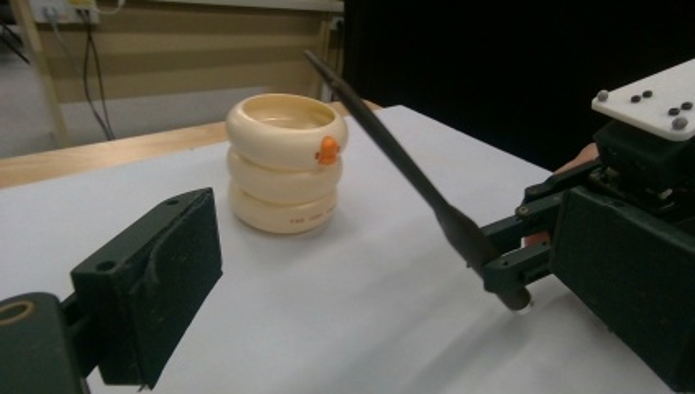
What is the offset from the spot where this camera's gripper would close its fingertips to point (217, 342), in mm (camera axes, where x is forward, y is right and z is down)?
(113, -93, 85)

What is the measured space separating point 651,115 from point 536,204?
79mm

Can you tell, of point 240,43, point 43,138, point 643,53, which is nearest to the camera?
point 643,53

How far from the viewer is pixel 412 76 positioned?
4.648ft

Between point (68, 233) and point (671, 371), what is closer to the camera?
point (671, 371)

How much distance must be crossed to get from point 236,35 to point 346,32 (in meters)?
0.479

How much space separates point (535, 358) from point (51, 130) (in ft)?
7.340

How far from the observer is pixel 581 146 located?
1062 millimetres

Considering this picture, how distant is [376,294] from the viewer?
0.913ft

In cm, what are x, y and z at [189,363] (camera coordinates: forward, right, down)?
(21.2, -9.5, 10.0)

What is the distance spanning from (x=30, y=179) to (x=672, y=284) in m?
0.485

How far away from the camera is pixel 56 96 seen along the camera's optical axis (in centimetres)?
124.8

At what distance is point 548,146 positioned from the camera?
113.2 cm

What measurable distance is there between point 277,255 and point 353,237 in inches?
2.90

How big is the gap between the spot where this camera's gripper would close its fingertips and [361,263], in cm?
19.9

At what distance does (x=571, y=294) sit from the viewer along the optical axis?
12.11 inches

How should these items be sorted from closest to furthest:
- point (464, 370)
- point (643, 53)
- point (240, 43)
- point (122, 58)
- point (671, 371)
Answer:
point (671, 371), point (464, 370), point (643, 53), point (122, 58), point (240, 43)

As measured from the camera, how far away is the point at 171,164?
1.271 ft

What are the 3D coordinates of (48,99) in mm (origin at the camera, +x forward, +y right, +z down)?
(1247, -1058, -346)

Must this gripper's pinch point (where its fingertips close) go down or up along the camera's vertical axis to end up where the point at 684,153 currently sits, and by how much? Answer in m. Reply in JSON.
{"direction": "up", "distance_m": 0.030}

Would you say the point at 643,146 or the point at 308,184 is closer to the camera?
the point at 643,146

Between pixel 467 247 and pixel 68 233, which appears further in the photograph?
pixel 68 233

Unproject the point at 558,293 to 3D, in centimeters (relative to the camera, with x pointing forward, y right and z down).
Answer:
(30.7, 18.3, 8.3)

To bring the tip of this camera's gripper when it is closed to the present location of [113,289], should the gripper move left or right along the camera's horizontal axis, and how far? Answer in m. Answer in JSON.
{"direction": "left", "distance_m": 0.049}

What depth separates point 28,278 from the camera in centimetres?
24.4

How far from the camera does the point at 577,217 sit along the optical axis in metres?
0.088

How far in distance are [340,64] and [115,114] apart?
1299mm
